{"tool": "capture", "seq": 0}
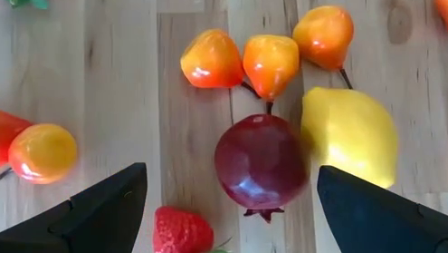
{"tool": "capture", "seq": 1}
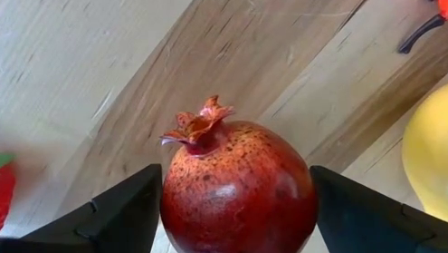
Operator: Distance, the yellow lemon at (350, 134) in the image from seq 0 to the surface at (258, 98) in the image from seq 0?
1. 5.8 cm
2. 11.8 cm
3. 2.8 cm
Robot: 1
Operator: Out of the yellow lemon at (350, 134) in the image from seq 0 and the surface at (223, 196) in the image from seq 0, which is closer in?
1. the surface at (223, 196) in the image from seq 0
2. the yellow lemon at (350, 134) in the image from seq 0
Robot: 2
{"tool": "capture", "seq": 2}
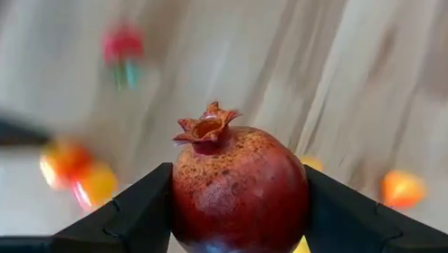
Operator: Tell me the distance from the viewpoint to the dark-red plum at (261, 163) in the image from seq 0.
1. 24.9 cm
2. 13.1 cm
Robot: 2
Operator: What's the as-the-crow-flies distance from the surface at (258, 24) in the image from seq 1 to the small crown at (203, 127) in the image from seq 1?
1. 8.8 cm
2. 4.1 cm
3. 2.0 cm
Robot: 2
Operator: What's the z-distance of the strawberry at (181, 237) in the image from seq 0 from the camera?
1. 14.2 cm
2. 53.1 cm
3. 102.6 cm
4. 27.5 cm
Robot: 1
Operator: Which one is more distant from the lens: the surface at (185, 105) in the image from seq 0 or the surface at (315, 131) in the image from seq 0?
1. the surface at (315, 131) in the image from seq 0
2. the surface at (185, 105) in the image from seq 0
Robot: 2
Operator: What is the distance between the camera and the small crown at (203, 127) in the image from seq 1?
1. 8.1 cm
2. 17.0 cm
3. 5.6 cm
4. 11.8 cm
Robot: 1
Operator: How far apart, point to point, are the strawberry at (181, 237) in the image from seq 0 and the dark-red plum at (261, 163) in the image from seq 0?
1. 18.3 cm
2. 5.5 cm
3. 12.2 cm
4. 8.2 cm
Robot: 2
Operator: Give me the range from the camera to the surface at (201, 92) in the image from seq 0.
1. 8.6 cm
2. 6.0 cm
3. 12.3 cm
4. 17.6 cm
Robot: 4
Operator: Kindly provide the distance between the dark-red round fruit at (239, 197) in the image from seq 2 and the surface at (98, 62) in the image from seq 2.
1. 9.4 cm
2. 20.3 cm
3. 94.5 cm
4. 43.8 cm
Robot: 2
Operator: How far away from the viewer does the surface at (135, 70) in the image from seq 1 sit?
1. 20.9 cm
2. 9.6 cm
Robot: 2
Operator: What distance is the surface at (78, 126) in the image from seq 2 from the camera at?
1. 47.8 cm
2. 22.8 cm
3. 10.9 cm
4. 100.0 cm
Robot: 2
